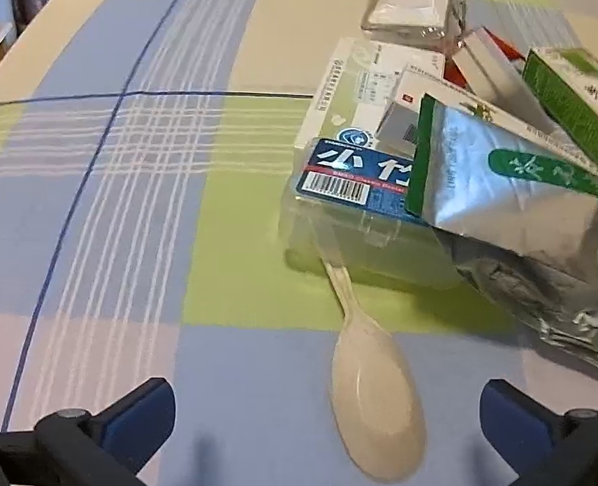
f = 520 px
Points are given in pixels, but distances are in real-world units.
The spot at column 7, row 122 and the spot at column 433, row 340 are 30.7 centimetres apart.
The distance from the camera to the spot at column 7, row 122 is 31.7 centimetres.
Of the spot at column 274, row 133 and the spot at column 433, row 340, the one with the larger depth is the spot at column 274, row 133.
Comparing the spot at column 365, row 356 and the spot at column 317, row 99, the more distant object is the spot at column 317, row 99.
The distance between the camera and the spot at column 273, row 261 comes out to 24.3 centimetres.
The spot at column 354, row 99 lies at roughly 28.3 centimetres from the camera.
